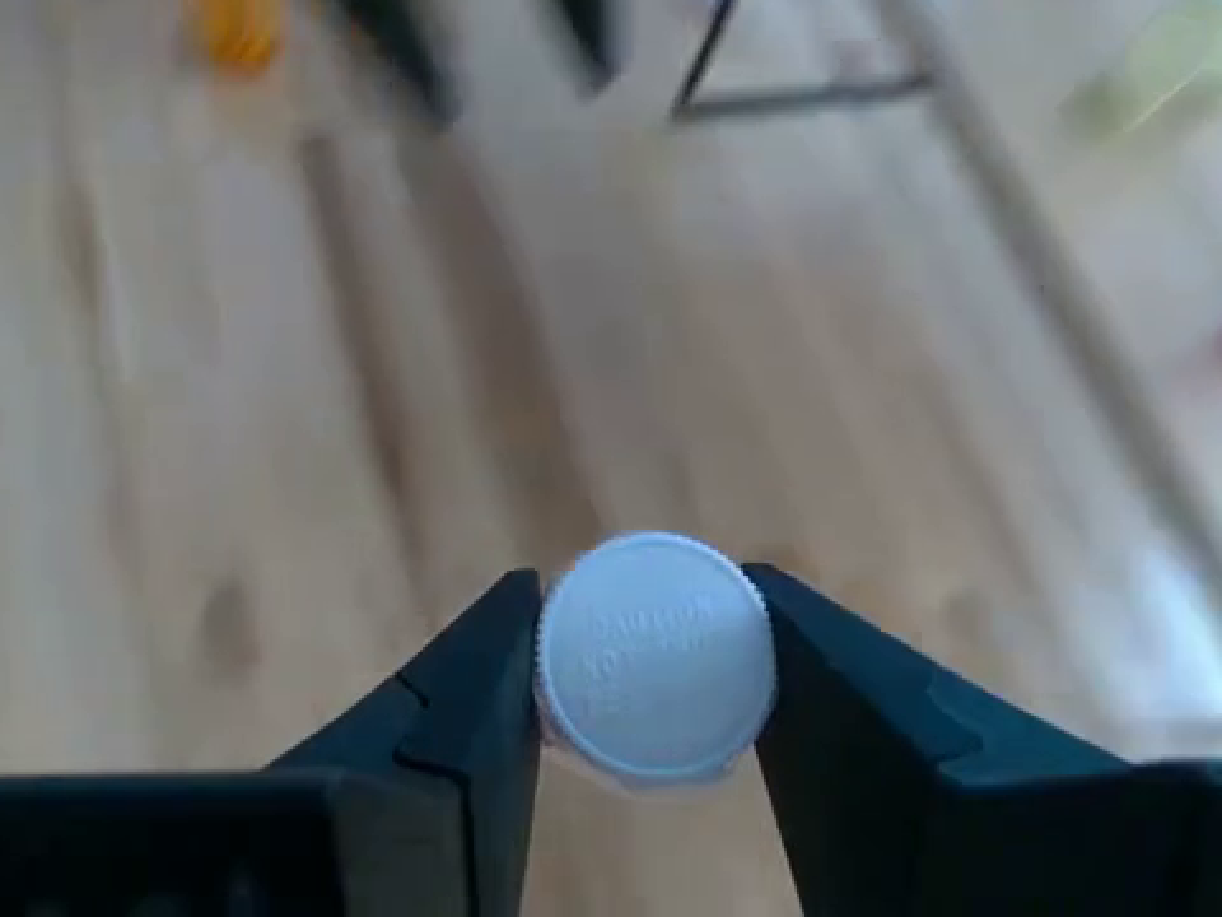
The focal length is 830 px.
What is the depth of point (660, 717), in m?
0.09
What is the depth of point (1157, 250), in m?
0.49
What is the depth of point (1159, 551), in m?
0.41
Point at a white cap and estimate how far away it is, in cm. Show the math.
Location: (653, 625)
Endpoints: (655, 533), (655, 785)
Size in pixels = 785 − 533 = 252 px
Real size ≈ 2.7 cm
Depth = focal length × real size ÷ size in pixels = 830 × 2.7 ÷ 252 = 8.9 cm
